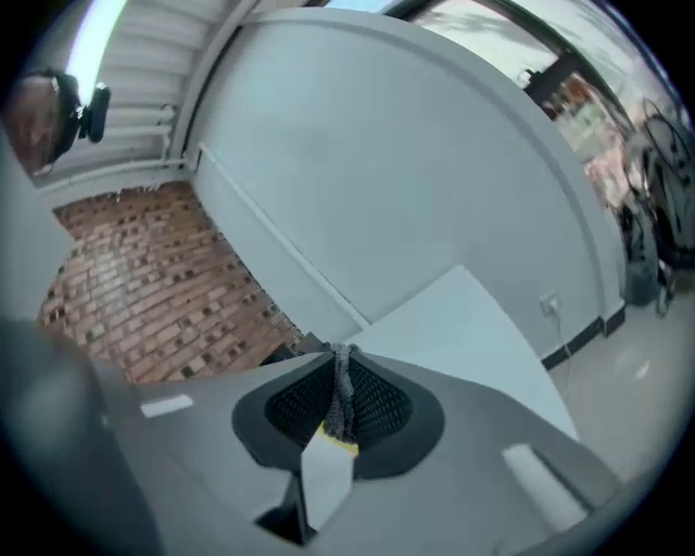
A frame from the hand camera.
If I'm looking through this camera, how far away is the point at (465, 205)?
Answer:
37.5 centimetres
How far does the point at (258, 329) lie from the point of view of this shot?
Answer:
74.7 centimetres
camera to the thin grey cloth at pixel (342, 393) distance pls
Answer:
9.7 centimetres
